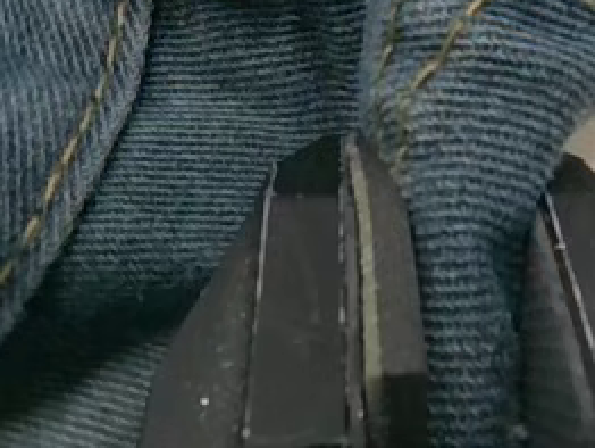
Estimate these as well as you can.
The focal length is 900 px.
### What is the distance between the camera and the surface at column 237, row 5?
The camera is 3.9 inches from the surface at column 237, row 5.

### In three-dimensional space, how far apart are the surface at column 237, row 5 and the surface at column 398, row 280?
Approximately 1.8 inches.

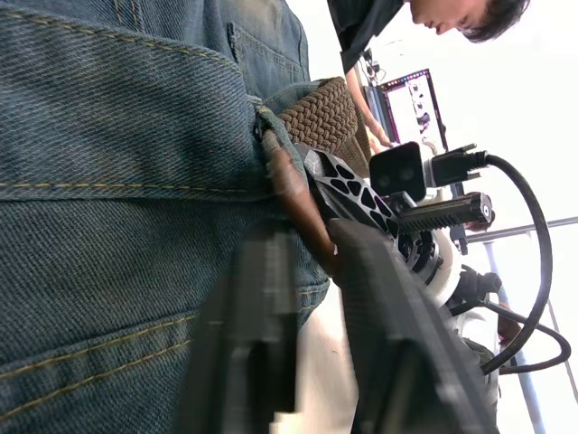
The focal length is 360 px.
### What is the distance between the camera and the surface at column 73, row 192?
The camera is 3.3 inches from the surface at column 73, row 192.

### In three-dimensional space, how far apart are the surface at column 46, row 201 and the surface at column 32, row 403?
Approximately 1.6 inches.

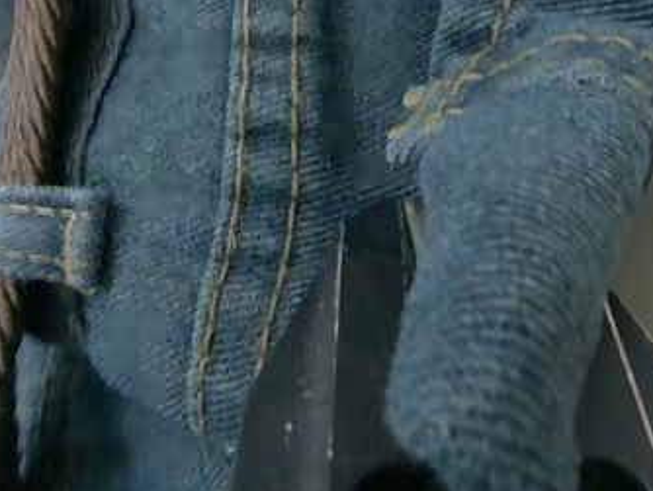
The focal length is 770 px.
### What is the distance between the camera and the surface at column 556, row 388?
The camera is 2.3 inches from the surface at column 556, row 388.

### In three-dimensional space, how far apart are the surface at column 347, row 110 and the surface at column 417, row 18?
Approximately 0.5 inches.

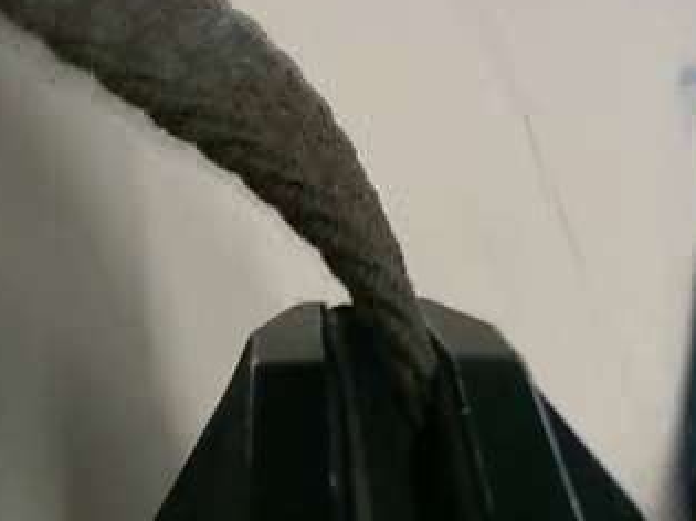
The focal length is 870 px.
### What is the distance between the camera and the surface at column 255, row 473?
The camera is 2.4 inches from the surface at column 255, row 473.

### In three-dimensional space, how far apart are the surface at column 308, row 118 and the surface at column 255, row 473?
Approximately 1.2 inches.

